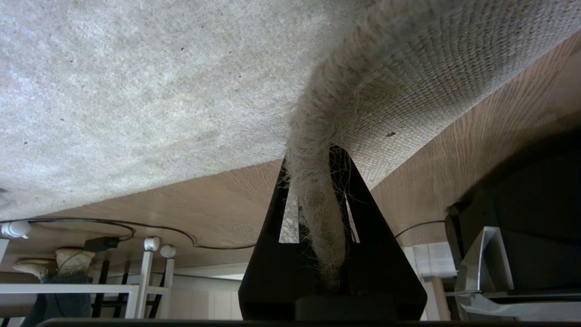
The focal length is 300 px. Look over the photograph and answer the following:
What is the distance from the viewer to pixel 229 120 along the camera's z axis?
371mm

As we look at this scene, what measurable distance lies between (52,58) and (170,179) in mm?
288

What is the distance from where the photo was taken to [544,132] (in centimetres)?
44.3

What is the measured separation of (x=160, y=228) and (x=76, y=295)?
1.993 feet

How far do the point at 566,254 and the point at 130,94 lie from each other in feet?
1.93

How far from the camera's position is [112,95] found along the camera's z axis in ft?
1.05

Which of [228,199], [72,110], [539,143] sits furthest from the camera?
[228,199]

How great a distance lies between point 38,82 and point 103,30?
117 millimetres

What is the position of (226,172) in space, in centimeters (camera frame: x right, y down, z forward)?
(-11.6, 0.8, 52.7)

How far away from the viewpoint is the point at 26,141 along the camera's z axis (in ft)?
1.32

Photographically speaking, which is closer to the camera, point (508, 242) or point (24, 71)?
point (24, 71)

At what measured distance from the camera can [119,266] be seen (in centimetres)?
154.9

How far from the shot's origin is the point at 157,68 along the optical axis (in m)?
0.29

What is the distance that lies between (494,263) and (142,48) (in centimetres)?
66.0

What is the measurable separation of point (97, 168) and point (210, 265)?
49.66 inches

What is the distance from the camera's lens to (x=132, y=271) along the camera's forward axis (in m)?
1.73

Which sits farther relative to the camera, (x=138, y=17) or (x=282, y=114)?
(x=282, y=114)

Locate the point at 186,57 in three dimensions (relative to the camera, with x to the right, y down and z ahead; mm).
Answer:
(-99, -104, 277)

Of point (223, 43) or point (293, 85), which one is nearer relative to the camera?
point (223, 43)

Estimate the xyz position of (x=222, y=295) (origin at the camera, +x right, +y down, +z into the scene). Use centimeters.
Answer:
(-54.7, 102.2, 234.1)

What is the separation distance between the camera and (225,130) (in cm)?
39.2

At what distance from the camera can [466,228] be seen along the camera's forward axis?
2.123ft

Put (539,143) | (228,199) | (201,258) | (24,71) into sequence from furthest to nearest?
(201,258)
(228,199)
(539,143)
(24,71)
